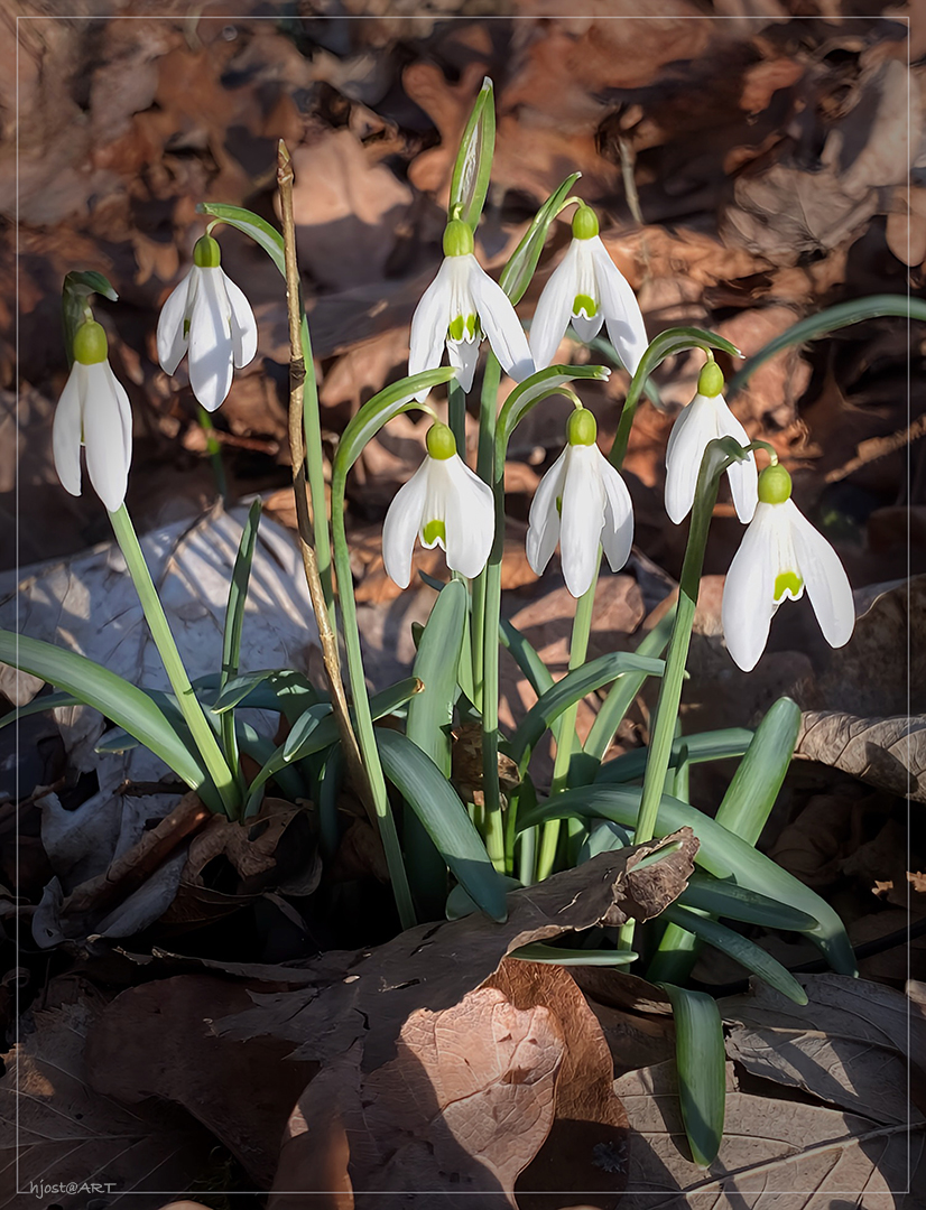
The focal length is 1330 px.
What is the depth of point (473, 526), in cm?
22.5
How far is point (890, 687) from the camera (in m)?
0.34
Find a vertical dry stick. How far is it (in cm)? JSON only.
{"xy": [301, 483], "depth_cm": 22.4}
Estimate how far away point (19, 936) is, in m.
0.29
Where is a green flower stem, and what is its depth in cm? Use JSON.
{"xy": [681, 644], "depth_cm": 22.4}
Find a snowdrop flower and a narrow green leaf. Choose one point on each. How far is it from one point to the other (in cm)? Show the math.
Snowdrop flower: at (780, 575), depth ≈ 21.1 cm
Narrow green leaf: at (710, 857), depth ≈ 25.8 cm
Gap in the image plane ≈ 5.4 cm
Depth gap = 25.8 − 21.1 = 4.7 cm
Total distance = √(gap in the image plane² + depth gap²) = √(5.4² + 4.7²) = 7.2 cm
